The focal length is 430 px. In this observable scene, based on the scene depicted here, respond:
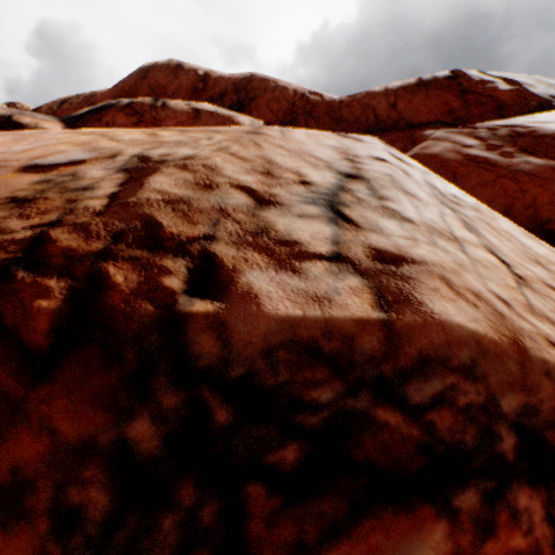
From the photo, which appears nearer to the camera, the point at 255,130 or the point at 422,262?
the point at 422,262

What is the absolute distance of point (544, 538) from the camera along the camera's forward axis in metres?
2.77

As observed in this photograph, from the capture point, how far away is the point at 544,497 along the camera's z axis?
285 centimetres

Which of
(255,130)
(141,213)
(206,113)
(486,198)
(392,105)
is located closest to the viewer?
(141,213)

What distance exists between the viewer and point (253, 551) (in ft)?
6.63

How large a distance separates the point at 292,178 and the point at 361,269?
140 cm

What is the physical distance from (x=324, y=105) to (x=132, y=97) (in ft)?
27.0

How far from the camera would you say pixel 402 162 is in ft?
17.5

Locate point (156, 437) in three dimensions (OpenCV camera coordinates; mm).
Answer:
(-590, 778, 2028)

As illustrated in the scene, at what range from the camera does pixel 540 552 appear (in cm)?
272

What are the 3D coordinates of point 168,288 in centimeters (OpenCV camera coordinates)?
(-61, 6, 237)

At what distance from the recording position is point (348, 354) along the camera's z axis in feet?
8.23

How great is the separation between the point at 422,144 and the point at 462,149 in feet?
3.69

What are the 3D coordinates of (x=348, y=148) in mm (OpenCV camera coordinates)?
(766, -1444, 5061)

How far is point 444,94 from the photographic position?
53.0 feet

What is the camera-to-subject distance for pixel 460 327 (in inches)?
112

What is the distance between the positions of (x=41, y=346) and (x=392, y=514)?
1997 millimetres

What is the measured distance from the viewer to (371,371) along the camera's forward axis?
253cm

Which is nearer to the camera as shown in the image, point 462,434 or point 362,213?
point 462,434

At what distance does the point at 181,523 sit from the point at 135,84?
64.6 feet

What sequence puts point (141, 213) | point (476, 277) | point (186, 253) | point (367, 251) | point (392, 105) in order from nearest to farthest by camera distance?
1. point (186, 253)
2. point (141, 213)
3. point (367, 251)
4. point (476, 277)
5. point (392, 105)

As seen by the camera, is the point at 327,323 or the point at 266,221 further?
the point at 266,221

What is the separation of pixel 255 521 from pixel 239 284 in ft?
4.12
